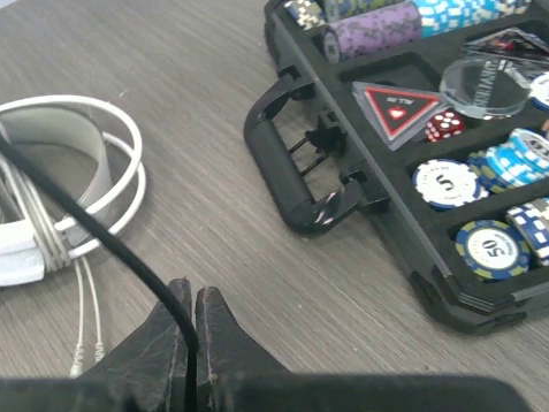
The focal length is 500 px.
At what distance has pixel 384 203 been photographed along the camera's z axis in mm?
332

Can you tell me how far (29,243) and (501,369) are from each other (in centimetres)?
30.0

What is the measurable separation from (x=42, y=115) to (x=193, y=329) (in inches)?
14.25

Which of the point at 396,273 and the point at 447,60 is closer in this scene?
the point at 396,273

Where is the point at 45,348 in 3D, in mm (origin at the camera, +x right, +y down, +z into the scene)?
(-155, 96, 314)

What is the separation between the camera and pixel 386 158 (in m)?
0.347

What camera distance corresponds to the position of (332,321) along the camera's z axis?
330 millimetres

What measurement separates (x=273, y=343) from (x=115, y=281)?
4.77 inches

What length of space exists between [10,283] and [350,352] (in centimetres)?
22.8

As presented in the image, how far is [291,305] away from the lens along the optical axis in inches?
13.26

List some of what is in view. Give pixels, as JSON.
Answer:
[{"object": "thin black cable", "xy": [9, 150]}]

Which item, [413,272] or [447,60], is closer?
[413,272]

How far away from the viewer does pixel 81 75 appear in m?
0.489

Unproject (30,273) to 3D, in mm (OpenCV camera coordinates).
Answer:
(-163, 45, 312)

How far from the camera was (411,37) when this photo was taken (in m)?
0.421

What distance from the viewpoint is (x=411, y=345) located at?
321mm

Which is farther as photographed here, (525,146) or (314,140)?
(314,140)

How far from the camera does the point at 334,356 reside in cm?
31.6
